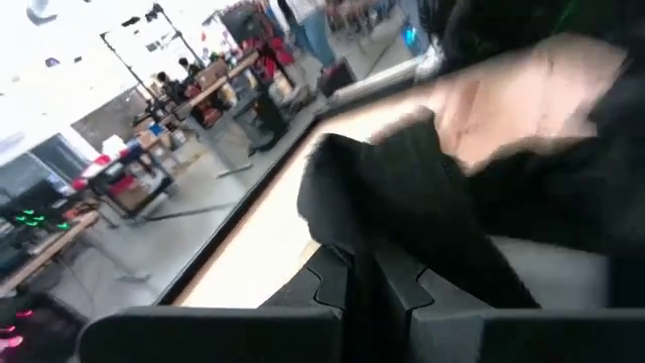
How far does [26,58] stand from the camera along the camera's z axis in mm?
3561

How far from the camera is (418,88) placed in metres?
0.675

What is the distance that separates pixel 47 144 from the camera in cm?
366.8

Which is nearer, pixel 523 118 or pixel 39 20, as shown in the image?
pixel 523 118

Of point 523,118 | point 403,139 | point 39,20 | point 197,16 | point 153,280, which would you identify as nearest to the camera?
point 403,139

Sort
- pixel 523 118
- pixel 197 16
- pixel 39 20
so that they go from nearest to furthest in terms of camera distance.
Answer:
pixel 523 118 → pixel 39 20 → pixel 197 16

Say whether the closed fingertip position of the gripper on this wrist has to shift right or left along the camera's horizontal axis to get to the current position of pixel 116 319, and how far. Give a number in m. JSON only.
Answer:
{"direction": "left", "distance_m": 0.032}

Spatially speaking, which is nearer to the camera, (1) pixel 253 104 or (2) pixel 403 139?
(2) pixel 403 139

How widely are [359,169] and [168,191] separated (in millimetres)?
4849

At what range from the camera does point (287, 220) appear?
0.538m

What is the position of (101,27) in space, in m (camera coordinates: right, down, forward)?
(-2.681, -1.879, 3.869)

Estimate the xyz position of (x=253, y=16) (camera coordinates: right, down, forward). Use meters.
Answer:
(-0.969, -2.281, 4.413)

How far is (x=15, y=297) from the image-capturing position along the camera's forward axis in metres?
2.426

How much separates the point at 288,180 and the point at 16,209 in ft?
11.052

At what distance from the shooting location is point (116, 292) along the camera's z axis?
302.2 cm

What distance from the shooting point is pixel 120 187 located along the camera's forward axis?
4.005 meters

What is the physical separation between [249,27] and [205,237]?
298.3cm

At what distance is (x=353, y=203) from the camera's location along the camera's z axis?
10.0 centimetres

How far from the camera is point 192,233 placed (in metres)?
3.191

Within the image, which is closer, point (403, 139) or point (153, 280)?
point (403, 139)

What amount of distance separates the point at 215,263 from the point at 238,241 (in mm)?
53

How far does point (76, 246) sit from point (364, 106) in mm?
3186

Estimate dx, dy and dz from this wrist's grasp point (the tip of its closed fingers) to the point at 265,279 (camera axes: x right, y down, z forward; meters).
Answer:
(-0.089, 0.109, 0.327)

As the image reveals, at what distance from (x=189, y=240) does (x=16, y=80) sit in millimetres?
2705

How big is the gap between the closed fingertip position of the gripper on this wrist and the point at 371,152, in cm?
3.0

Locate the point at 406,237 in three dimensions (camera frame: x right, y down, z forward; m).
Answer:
(0.026, 0.017, 0.103)

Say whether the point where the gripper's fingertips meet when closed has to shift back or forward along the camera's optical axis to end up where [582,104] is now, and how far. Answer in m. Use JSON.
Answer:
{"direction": "forward", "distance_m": 0.256}
